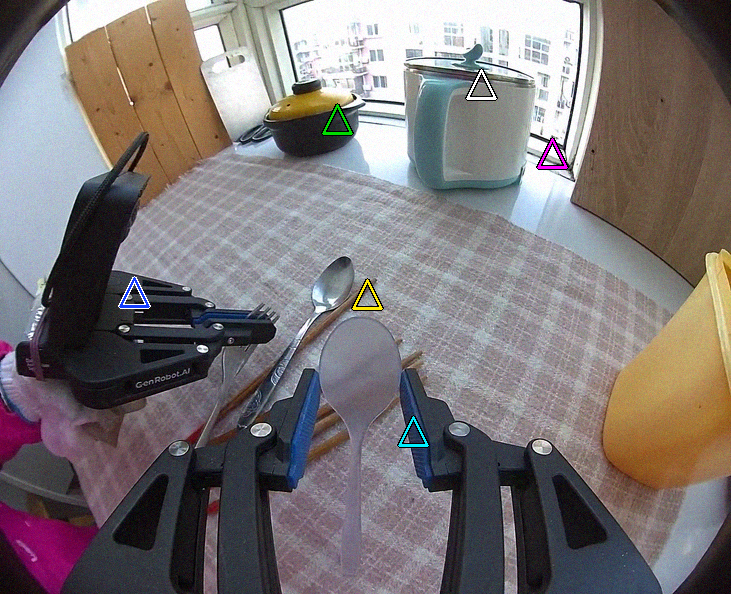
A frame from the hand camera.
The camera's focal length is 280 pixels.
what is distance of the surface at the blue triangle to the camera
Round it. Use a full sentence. Seen from the camera, the surface at the blue triangle lies at a depth of 15 cm.
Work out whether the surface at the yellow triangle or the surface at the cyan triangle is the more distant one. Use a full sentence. As for the surface at the yellow triangle and the surface at the cyan triangle, the farther away is the surface at the yellow triangle.
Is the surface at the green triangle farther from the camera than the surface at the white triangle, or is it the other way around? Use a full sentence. From the camera's viewpoint, the farther of the surface at the green triangle and the surface at the white triangle is the surface at the green triangle.
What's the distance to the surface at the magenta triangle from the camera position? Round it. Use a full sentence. The picture puts the surface at the magenta triangle at a depth of 34 cm.
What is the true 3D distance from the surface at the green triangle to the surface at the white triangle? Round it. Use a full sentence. Measured in 3D, the distance from the surface at the green triangle to the surface at the white triangle is 23 cm.
